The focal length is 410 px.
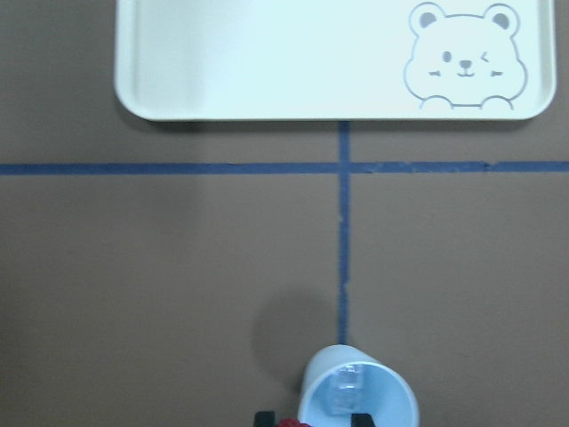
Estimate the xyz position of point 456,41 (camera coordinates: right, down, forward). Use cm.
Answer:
(15.4, -15.7, 37.0)

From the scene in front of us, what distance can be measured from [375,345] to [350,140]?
7.02 inches

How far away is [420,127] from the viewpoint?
0.366 metres

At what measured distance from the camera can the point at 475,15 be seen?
0.372m

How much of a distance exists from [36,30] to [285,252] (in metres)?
0.289

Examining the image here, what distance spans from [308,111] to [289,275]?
14.3 centimetres

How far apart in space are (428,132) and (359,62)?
8.7 cm

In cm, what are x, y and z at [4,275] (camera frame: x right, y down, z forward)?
(-23.5, 5.0, 34.5)

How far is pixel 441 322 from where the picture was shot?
1.178 ft

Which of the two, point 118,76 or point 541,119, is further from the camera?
point 541,119

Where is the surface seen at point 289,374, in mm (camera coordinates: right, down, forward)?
(4, 135, 351)

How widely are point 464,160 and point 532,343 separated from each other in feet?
0.562

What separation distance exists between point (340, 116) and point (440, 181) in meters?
0.105

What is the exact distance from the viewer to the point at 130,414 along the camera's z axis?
0.344 m

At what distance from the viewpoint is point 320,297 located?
356 mm

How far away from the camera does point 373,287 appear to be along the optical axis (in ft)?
1.174

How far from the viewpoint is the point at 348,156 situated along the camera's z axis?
0.362 metres

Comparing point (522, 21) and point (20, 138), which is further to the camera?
point (522, 21)

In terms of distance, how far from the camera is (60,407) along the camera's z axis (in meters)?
0.342

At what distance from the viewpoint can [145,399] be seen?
345 mm
